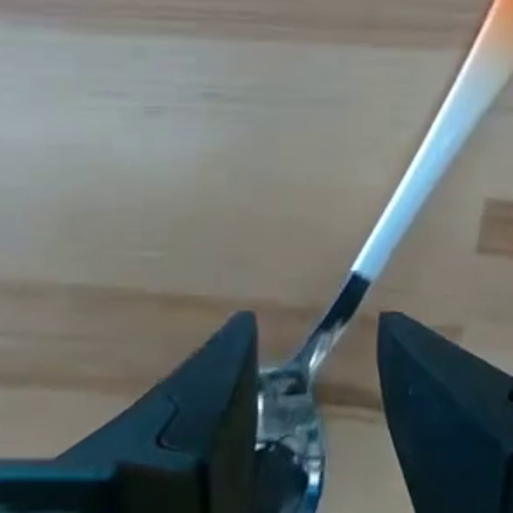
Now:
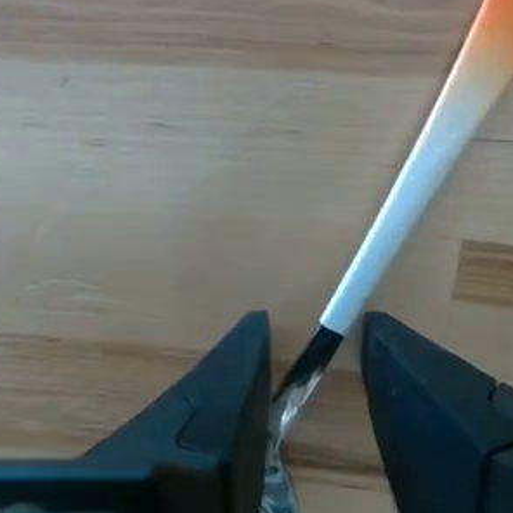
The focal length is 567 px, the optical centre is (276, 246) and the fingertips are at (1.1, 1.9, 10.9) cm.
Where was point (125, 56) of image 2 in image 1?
[186, 31]
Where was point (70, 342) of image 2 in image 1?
[125, 293]
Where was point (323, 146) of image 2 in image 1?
[357, 114]
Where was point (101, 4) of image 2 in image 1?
out of view
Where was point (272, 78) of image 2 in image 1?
[317, 52]
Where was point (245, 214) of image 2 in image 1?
[285, 175]
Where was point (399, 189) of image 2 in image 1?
[419, 162]
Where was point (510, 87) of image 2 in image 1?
out of view
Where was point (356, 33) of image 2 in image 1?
[391, 13]
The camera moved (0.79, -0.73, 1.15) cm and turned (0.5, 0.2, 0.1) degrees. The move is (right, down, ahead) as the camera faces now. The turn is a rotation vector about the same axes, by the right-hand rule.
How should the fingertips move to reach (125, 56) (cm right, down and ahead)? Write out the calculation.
Same point in image 1: (186, 31)
Lens distortion: small
With the camera's turn undone = (186, 31) rotated by (-0.5, -0.2, -0.1) degrees = (184, 37)
Shift in x = 184 - 125 = 59 px
Pixels from centre = 184 - 276 = -92 px
Depth = (focal length * move right - pixels from centre * move ahead) / shift = (567 * 0.79 - (-92) * 1.15) / 59 = (447.93 - (-105.8)) / 59 = 553.73 / 59 = 9.4 cm
Right of the camera = (x - centre x) * depth / focal length = (125 - 276) * 9.4 / 567 = -2.5 cm
Down from the camera = (y - centre y) * depth / focal length = (56 - 246) * 9.4 / 567 = -3.1 cm
From the fingertips = (right, down, depth) - fingertips = (-2.5, -3.1, 9.4) - (1.1, 1.9, 10.9) = (-3.6, -5.0, -1.5) cm
If I closed now, would that point be between the fingertips? no
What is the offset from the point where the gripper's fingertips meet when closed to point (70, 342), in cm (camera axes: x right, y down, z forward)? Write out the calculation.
Same point in image 1: (125, 293)
Lens distortion: small
With the camera's turn undone = (125, 293) rotated by (-0.5, -0.2, -0.1) degrees = (123, 298)
Shift in x = 123 - 70 = 53 px
Pixels from centre = 123 - 276 = -153 px
Depth = (focal length * move right - pixels from centre * move ahead) / shift = (567 * 0.79 - (-153) * 1.15) / 53 = (447.93 - (-175.95)) / 53 = 623.88 / 53 = 11.8 cm
Right of the camera = (x - centre x) * depth / focal length = (70 - 276) * 11.8 / 567 = -4.3 cm
Down from the camera = (y - centre y) * depth / focal length = (342 - 246) * 11.8 / 567 = 2.0 cm
From the fingertips = (right, down, depth) - fingertips = (-4.3, 2.0, 11.8) - (1.1, 1.9, 10.9) = (-5.4, 0.1, 0.9) cm
If I closed now, would that point be between the fingertips? no
